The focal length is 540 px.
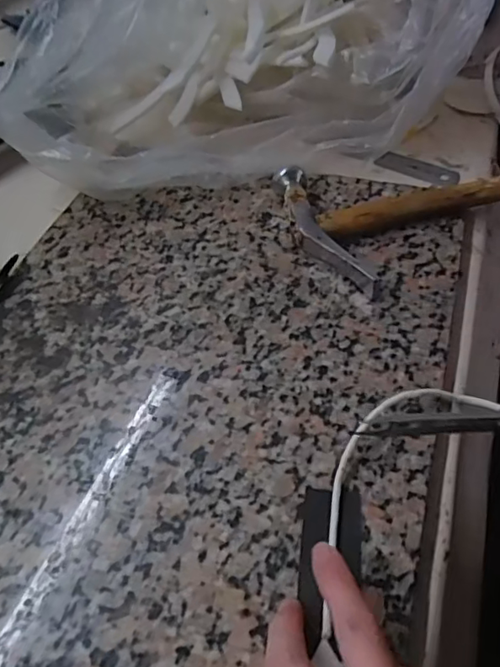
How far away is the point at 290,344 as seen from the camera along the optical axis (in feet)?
1.258

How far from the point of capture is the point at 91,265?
1.471 ft

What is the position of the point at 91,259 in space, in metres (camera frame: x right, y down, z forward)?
(-0.128, -0.061, 0.452)

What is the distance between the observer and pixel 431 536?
306 millimetres

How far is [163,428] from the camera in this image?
0.359m

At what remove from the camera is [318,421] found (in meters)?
0.348

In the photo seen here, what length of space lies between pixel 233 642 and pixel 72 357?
0.696 feet

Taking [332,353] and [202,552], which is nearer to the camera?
[202,552]

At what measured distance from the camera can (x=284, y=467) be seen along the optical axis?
33.4cm

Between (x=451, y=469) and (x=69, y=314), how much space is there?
29.1 centimetres

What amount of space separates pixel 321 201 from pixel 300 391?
0.619 ft

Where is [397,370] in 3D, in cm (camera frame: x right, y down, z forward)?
(10.0, 2.5, 36.1)

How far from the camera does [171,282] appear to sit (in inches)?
16.92

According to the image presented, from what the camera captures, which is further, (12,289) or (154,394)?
(12,289)

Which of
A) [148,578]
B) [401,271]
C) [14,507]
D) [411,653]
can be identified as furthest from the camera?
[401,271]

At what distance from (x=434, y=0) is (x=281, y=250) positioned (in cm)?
25.1

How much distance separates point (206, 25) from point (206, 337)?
1.145 ft

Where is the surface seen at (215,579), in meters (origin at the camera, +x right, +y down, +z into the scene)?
(-0.017, 0.130, 0.303)

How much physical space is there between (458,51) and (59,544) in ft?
1.558

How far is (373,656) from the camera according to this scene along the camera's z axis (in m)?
0.229

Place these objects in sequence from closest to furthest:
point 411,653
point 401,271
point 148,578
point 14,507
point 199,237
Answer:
point 411,653
point 148,578
point 14,507
point 401,271
point 199,237

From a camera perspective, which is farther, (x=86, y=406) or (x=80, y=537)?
(x=86, y=406)

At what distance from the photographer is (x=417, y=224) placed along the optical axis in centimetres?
43.5
